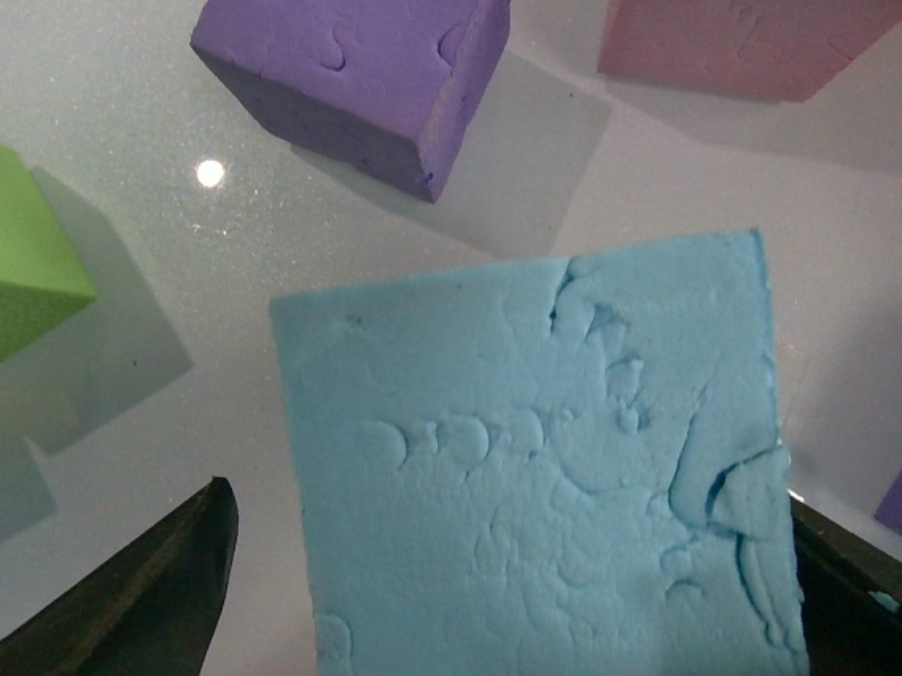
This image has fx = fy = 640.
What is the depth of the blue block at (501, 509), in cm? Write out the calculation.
Physical size ≈ 5.8 cm
Edges: (304, 534), (788, 474)
Size in pixels = sqrt((788 - 304)^2 + (534 - 474)^2) = 488 px
Depth = focal length * physical size / size in pixels = 640 * 5.8 / 488 = 7.6 cm
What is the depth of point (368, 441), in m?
0.078
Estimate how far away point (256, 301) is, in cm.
20.9
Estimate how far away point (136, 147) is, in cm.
21.3
